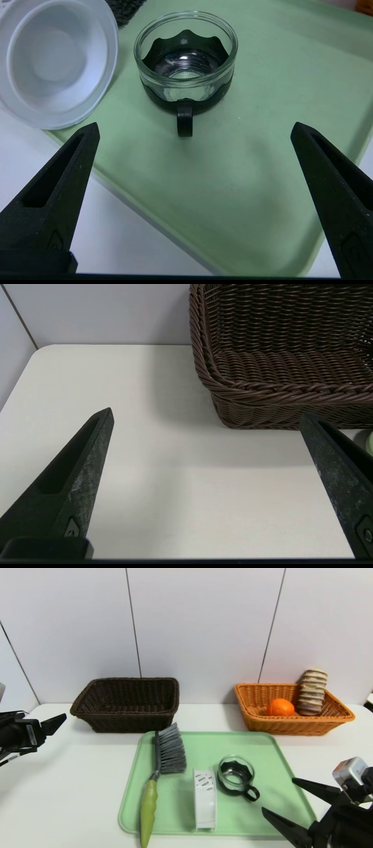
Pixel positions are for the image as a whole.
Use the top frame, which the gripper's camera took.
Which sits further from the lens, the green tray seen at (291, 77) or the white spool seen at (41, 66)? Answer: The green tray
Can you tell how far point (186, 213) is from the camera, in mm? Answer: 178 millimeters
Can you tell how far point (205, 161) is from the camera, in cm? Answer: 19.6 centimeters
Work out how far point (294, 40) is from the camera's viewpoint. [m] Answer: 0.253 meters
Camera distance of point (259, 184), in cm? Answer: 18.6 centimeters
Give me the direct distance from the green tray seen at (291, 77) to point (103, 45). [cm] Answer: 16.6 centimeters
